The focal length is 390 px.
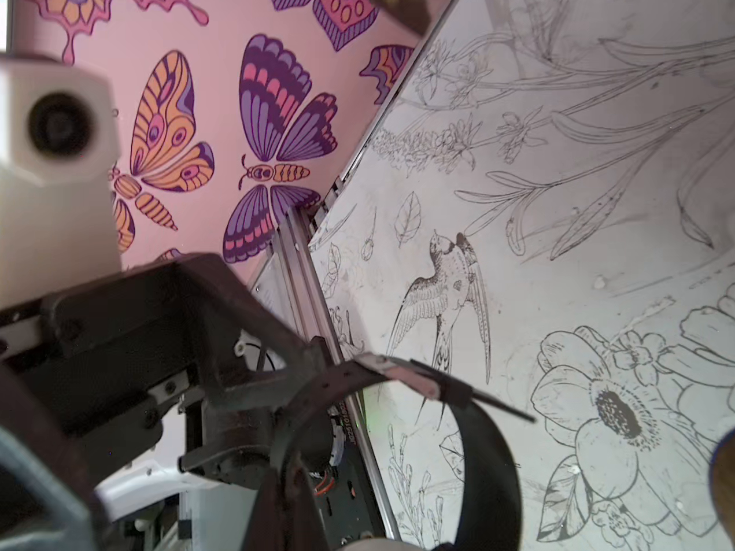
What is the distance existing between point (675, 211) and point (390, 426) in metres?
0.238

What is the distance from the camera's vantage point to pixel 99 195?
5.07 inches

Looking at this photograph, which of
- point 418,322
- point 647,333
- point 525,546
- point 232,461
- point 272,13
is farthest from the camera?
point 272,13

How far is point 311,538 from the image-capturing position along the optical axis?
0.235 ft

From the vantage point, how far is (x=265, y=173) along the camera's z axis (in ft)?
1.747

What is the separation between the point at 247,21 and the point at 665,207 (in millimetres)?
392

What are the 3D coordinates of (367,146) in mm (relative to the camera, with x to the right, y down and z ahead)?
(-4, -146, 482)

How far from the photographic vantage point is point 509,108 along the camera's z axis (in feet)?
1.060

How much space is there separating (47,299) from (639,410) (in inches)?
10.83

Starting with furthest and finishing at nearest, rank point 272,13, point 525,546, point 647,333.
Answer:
point 272,13
point 525,546
point 647,333

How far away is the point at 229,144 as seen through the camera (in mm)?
483

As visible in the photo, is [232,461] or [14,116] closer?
[14,116]

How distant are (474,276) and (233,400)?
0.215 metres

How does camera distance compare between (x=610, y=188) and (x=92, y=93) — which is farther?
(x=610, y=188)

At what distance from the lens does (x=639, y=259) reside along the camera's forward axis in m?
0.244

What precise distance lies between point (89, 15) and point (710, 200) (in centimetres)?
49.7

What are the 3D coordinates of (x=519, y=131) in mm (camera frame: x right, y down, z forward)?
(105, -98, 313)

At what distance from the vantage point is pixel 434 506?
30.9 centimetres

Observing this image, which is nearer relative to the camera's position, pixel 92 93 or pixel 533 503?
pixel 92 93

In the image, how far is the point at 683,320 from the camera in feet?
0.742

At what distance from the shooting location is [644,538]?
221mm

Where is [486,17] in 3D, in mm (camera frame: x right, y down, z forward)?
(96, -205, 358)

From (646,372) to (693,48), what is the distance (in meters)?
0.159
